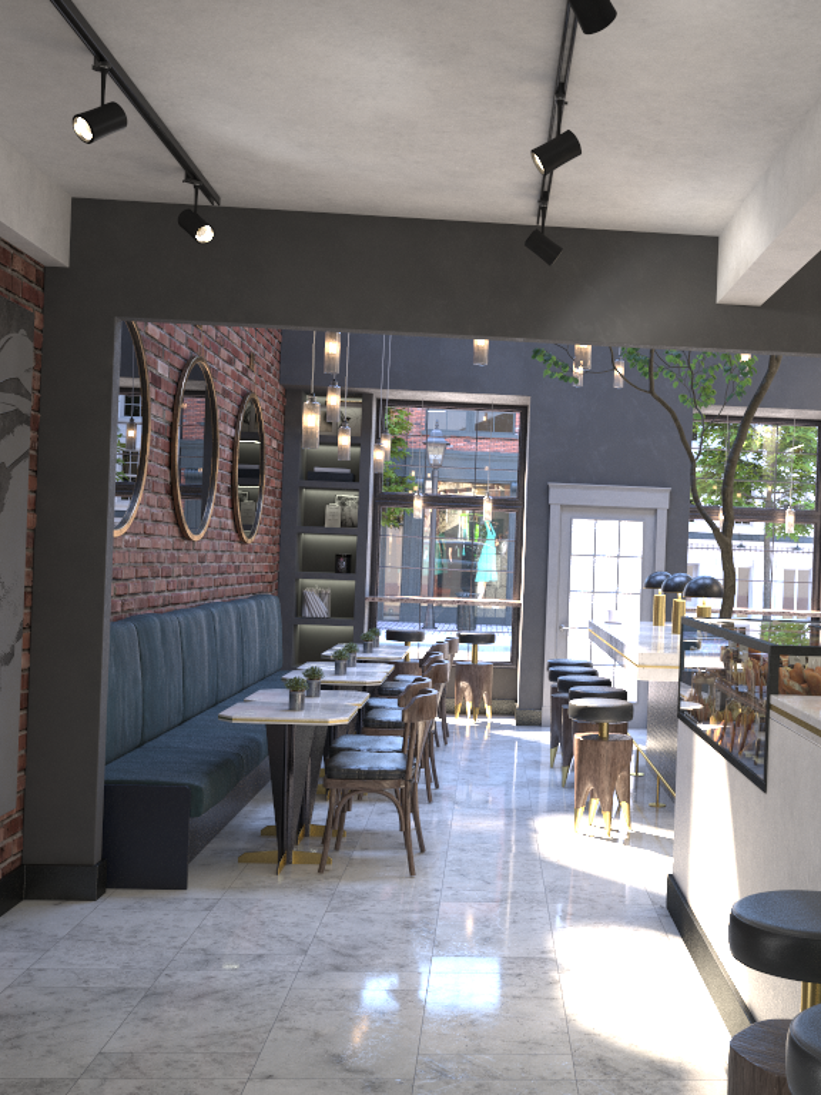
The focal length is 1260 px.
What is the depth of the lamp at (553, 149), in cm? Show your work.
Endpoints: (535, 164), (577, 138)
Actual size ≈ 15.3 cm
Size in pixels = √((577 - 535)² + (164 - 138)²) = 49 px
Depth = focal length × actual size / size in pixels = 1260 × 15.3 / 49 = 393.4 cm
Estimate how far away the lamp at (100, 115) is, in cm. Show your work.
Endpoints: (96, 66), (121, 129)
Actual size ≈ 20.3 cm
Size in pixels = √((121 - 96)² + (129 - 66)²) = 68 px
Depth = focal length × actual size / size in pixels = 1260 × 20.3 / 68 = 376.1 cm
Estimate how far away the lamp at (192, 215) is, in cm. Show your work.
Endpoints: (193, 184), (211, 241)
Actual size ≈ 23.4 cm
Size in pixels = √((211 - 193)² + (241 - 184)²) = 60 px
Depth = focal length × actual size / size in pixels = 1260 × 23.4 / 60 = 491.4 cm
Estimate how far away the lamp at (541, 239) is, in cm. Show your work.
Endpoints: (539, 211), (558, 256)
Actual size ≈ 19.5 cm
Size in pixels = √((558 - 539)² + (256 - 211)²) = 49 px
Depth = focal length × actual size / size in pixels = 1260 × 19.5 / 49 = 501.4 cm
